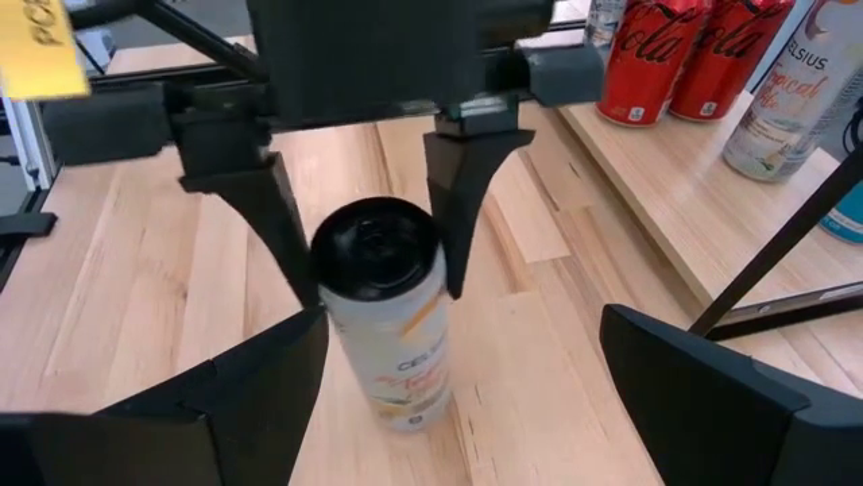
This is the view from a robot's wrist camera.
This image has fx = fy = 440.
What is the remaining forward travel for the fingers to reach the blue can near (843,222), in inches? Approx. 8.1 inches.
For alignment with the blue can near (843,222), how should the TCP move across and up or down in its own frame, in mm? The in-plane displacement from the gripper axis to the blue can near (843,222) amounts to 293 millimeters to the right and 40 millimeters down.
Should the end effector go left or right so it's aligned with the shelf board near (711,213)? I'm going with right.
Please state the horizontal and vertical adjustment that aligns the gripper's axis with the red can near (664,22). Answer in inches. To center the red can near (664,22) on the tool axis, the gripper moves 6.8 inches to the right and 3.9 inches up.
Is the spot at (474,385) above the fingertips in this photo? No.
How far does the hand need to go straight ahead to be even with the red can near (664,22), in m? 0.281 meters in the pointing direction.
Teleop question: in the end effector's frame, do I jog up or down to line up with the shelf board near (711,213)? To aim directly at the shelf board near (711,213), the end effector must shift, in its own frame, down.
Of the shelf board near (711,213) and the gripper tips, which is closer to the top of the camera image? The shelf board near (711,213) is nearer the top of the camera image than the gripper tips.
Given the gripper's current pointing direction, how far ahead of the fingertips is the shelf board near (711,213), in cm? 23.4 centimeters in the pointing direction.
